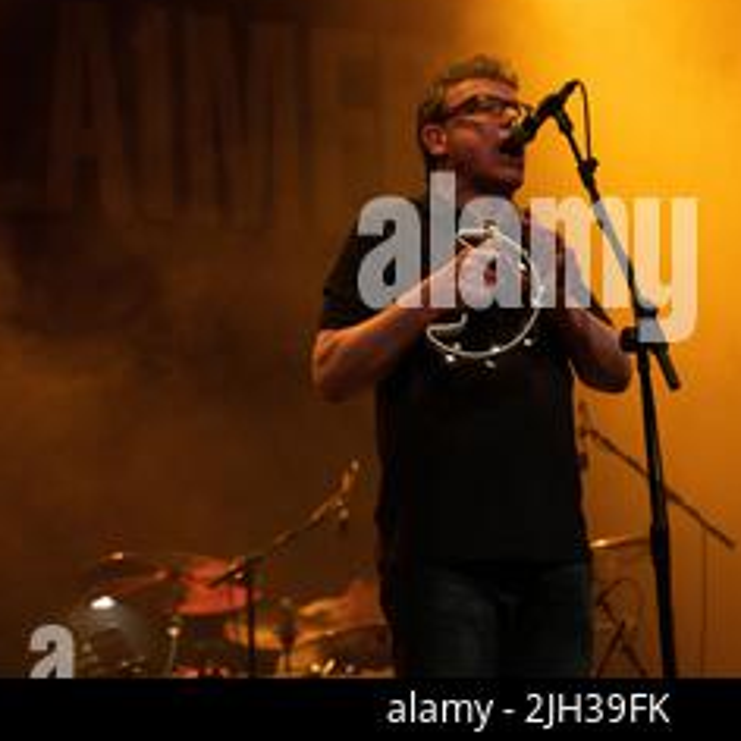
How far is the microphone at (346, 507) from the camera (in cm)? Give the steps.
Edges: (355, 459), (340, 529)
True size parallel to the image plane ~ 28.4 cm
Size in pixels = sqrt((355 - 340)**2 + (529 - 459)**2) = 72 px
Focal length ~ 1770 px
Depth = focal length * true size / size in pixels = 1770 * 28.4 / 72 = 698.2 cm
